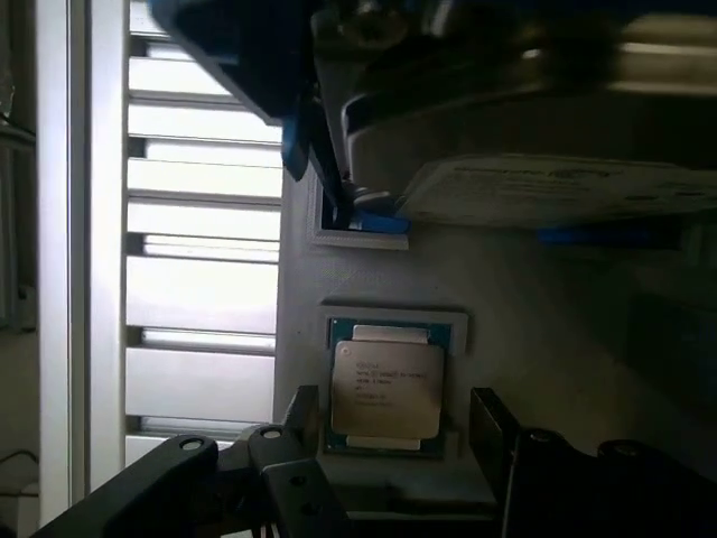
Query: Next, the distance between point (180, 198) and the cpu at pixel (385, 386). I need it in cm. Tell me briefly.
Result: Just about 11.4 cm.
Query: What is the direct line distance between point (669, 305) and point (260, 401)? I need it in cm. Tell me briefly.
Result: I'd say 16.5 cm.
Query: Estimate how far from the lens the cpu at pixel (385, 386) is. I need it in cm. Tell me briefly.
Result: That's 16.9 cm.
Query: what is distance of point (260, 401) to the camera
I need it in cm. Tell me briefly.
Result: 19.0 cm or so.
Query: What's the depth to point (180, 198)? I need it in cm. Tell me briefly.
Result: 18.4 cm from the camera.
Query: please estimate depth for point (287, 178)
I need it in cm. Tell me briefly.
Result: It's about 17.7 cm away.
Query: If I drew a straight line from point (444, 286) to point (83, 312), how long would it be? I need it in cm. Tell me briefly.
Result: They're about 15.4 cm apart.
Query: What's the camera depth reading for point (444, 286)? I need it in cm. Tell me briefly.
Result: It's roughly 17.8 cm from the lens.
